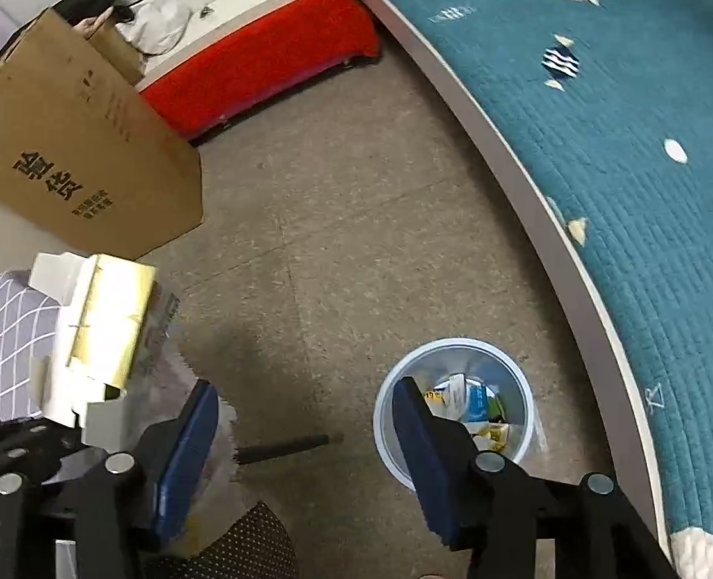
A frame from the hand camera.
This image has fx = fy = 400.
Camera distance of the large cardboard box at (x=73, y=161) in centimetres?
82.8
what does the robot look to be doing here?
probably tidying up the room
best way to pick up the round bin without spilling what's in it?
grip the rim, keep it upright
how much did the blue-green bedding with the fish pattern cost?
Can't tell the price of the bedding from a photo.
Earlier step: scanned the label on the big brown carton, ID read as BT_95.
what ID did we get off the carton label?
BT_95
Please determine whether the spot at (x=265, y=52) is closer to the camera than the point at (x=163, y=531). Answer yes or no.
No
